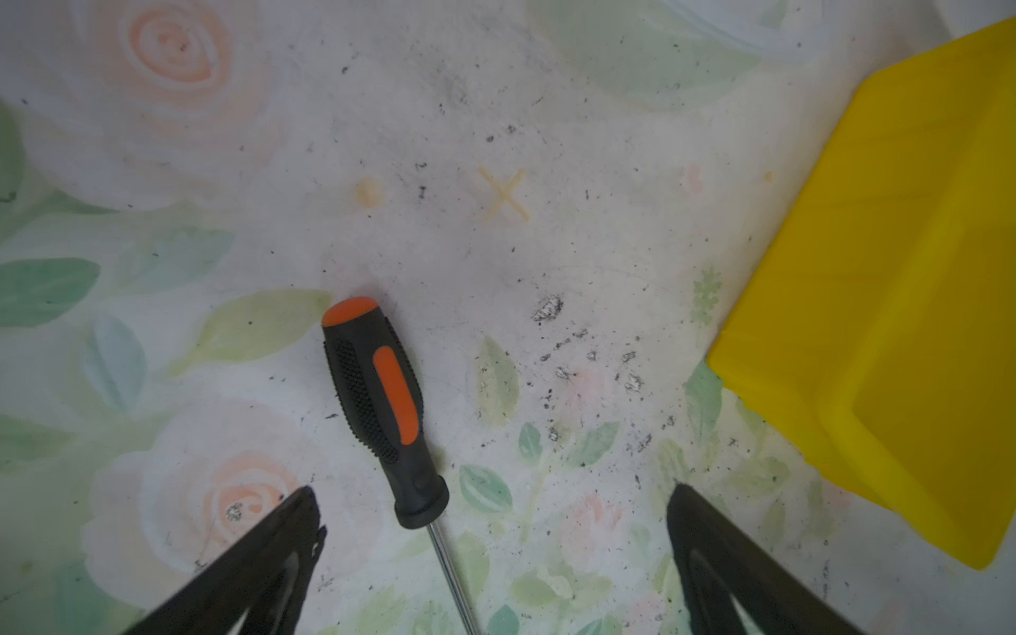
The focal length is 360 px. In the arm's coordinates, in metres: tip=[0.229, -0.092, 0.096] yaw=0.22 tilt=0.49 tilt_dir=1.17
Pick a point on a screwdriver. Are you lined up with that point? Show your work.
Screwdriver: pixel (368, 364)
Going straight down, the gripper lands at: (440, 404)
Offset right in the picture: about -0.032 m
Offset up in the picture: about 0.028 m
Picture right, in the arm's axes = (cos(yaw), sin(yaw)) = (cos(0.22), sin(0.22)) = (0.976, 0.218)
Picture up, in the arm's axes = (-sin(yaw), cos(yaw)) = (-0.218, 0.976)
Move = offset right * picture right + offset up * picture up = -0.032 * (0.976, 0.218) + 0.028 * (-0.218, 0.976) = (-0.037, 0.020) m
Goal = tip + move = (0.229, -0.092) + (-0.037, 0.020) = (0.192, -0.072) m
Length of the move = sqrt((-0.037)^2 + 0.020^2) = 0.042 m
Lined up (within 0.02 m)? 0.042 >= 0.02, so no
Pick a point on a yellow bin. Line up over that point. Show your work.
Yellow bin: pixel (865, 345)
Going straight down, the gripper lands at: (440, 404)
Offset right in the picture: about 0.167 m
Offset up in the picture: about 0.032 m
Picture right, in the arm's axes = (cos(yaw), sin(yaw)) = (cos(0.22), sin(0.22)) = (0.976, 0.218)
Picture up, in the arm's axes = (-sin(yaw), cos(yaw)) = (-0.218, 0.976)
Move = offset right * picture right + offset up * picture up = 0.167 * (0.976, 0.218) + 0.032 * (-0.218, 0.976) = (0.156, 0.068) m
Goal = tip + move = (0.229, -0.092) + (0.156, 0.068) = (0.385, -0.024) m
Length of the move = sqrt(0.156^2 + 0.068^2) = 0.170 m
Already lined up (within 0.02 m)? 0.170 >= 0.02, so no
